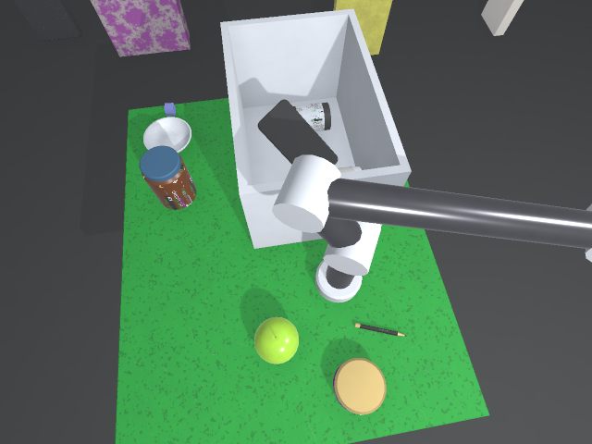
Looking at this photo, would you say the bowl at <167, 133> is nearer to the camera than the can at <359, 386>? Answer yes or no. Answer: no
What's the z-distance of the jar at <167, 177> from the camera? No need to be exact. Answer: 646 millimeters
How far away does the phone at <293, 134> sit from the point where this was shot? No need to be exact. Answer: 645 millimeters
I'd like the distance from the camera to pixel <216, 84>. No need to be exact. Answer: 2069 millimeters
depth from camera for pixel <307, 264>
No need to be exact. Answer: 703 millimeters
